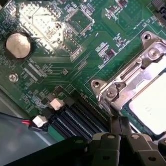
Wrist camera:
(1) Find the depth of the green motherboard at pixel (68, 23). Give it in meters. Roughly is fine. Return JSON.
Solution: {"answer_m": 0.16}
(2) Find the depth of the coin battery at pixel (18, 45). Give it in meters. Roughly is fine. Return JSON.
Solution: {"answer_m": 0.16}
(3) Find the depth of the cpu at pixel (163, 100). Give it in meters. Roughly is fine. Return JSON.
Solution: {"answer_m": 0.16}
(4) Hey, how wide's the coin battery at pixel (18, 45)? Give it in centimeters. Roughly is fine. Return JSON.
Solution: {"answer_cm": 2}
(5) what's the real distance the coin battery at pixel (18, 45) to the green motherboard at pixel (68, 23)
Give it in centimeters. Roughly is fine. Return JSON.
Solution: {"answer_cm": 4}
